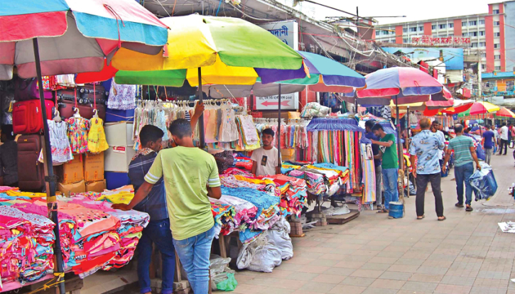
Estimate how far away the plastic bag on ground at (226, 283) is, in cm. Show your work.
Opposite edges: (216, 284), (237, 284)
True span: about 24.9 cm
Span in the image = 237 - 216 = 21 px
Focal length: about 450 px
Distance = focal length * true span / span in the image = 450 * 24.9 / 21 = 533.6 cm
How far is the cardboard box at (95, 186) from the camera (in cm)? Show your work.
Opposite edges: (85, 188), (106, 184)
True span: about 40.0 cm
Span in the image = sqrt((106 - 85)^2 + (188 - 184)^2) = 21 px
Distance = focal length * true span / span in the image = 450 * 40.0 / 21 = 857.1 cm
